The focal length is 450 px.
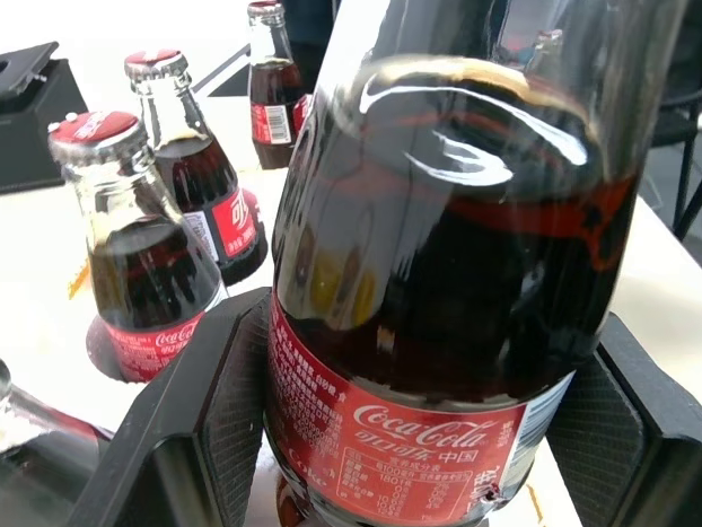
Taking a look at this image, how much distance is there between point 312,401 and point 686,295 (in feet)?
1.237

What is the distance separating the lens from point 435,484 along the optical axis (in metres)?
0.064

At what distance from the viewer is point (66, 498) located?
9.2 cm

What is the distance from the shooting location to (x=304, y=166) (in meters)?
0.066

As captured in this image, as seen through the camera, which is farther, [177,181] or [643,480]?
[177,181]

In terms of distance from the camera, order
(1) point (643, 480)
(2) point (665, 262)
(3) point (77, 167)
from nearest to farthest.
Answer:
(1) point (643, 480) < (3) point (77, 167) < (2) point (665, 262)

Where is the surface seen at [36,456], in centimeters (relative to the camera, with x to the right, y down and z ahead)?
(-6.2, 3.8, 8.7)

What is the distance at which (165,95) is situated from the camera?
0.692 feet

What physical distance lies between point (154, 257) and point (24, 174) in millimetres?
428

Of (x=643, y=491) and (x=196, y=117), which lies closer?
(x=643, y=491)

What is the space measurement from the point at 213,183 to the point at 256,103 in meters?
0.164

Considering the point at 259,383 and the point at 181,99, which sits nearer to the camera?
the point at 259,383

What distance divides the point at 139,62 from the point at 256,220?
101mm

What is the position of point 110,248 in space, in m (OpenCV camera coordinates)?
(-0.087, -0.005, 0.159)

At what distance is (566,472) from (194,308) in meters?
0.144

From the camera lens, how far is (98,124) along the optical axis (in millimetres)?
147

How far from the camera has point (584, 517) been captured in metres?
0.070

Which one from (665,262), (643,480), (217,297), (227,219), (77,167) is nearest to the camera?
(643,480)

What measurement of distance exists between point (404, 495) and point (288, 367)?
2.6 cm

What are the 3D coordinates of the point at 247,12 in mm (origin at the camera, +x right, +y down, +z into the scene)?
(-80, -194, 341)

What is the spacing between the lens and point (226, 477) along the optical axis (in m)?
0.065

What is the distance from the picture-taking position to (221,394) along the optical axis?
2.53 inches

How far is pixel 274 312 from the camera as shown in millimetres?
69
